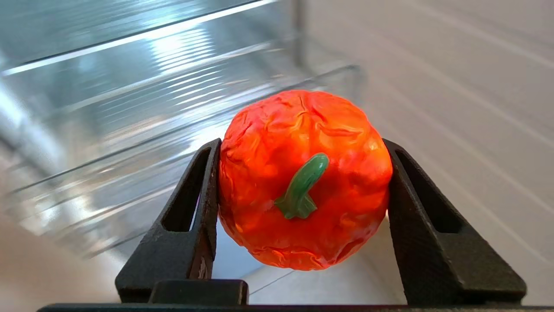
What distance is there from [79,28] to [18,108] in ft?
0.552

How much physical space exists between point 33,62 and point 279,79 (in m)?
0.456

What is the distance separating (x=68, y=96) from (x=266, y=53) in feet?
1.331

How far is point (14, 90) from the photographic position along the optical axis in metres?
0.444

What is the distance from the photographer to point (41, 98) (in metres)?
0.477

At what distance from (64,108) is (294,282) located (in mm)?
1013

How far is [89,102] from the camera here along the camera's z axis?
535 mm

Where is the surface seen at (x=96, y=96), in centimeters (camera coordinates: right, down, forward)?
(-34.9, -11.5, 53.8)

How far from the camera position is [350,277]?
3.830ft

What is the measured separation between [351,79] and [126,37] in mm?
378

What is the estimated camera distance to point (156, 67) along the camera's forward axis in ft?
1.857

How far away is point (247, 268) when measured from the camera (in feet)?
3.650

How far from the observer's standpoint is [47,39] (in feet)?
1.386

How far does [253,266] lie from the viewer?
1.103 meters

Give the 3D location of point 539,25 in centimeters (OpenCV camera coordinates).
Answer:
(19.2, -9.5, 20.3)

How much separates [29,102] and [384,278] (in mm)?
1252

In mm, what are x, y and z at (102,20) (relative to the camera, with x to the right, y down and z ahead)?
(-275, -214, 439)

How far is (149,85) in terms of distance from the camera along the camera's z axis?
578 millimetres
